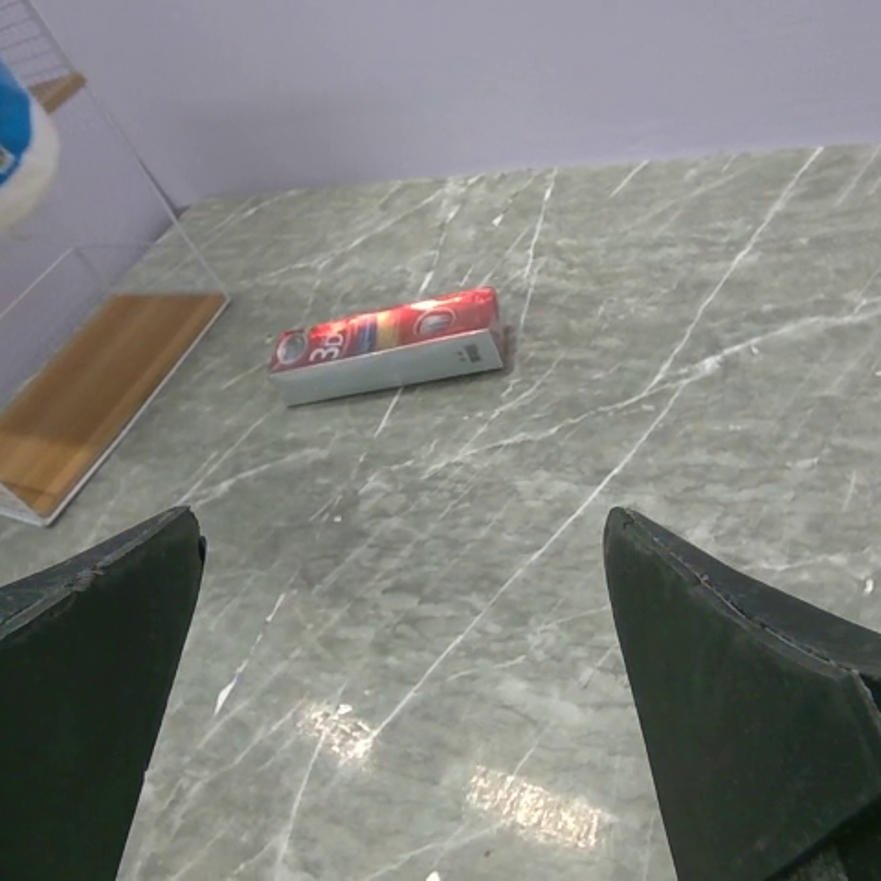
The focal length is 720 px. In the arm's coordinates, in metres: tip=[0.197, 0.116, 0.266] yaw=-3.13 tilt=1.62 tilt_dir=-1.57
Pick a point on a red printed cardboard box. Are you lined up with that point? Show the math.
Red printed cardboard box: at (441, 338)
Spot straight below the gripper: (614, 844)
Gap right in the picture ≈ -0.068 m
Gap up in the picture ≈ 0.343 m
Picture right, in the arm's axes = (cos(yaw), sin(yaw)) = (cos(-3.13), sin(-3.13)) = (-1.000, -0.012)
Picture up, in the arm's axes = (-sin(yaw), cos(yaw)) = (0.012, -1.000)
Move = gap right × picture right + gap up × picture up = -0.068 × (-1.000, -0.012) + 0.343 × (0.012, -1.000) = (0.072, -0.342) m
Target = tip + move = (0.197, 0.116) + (0.072, -0.342) = (0.269, -0.226) m
Length of the move = √(0.072² + (-0.342)²) = 0.349 m
Lined up (within 0.02 m)? 0.349 ≥ 0.02, so no
